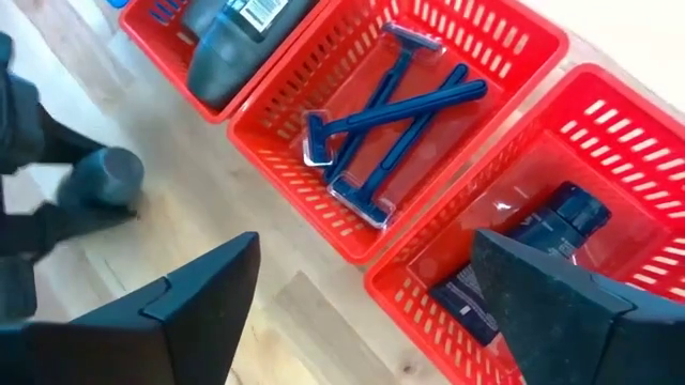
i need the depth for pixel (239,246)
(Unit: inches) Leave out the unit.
3.6
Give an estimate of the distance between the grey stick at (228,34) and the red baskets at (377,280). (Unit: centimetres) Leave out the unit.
15.9
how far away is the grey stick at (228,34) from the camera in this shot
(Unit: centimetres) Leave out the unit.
19.7
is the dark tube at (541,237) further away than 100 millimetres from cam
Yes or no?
Yes.
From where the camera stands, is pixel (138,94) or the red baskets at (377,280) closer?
red baskets at (377,280)
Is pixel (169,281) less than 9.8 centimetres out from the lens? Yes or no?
Yes.
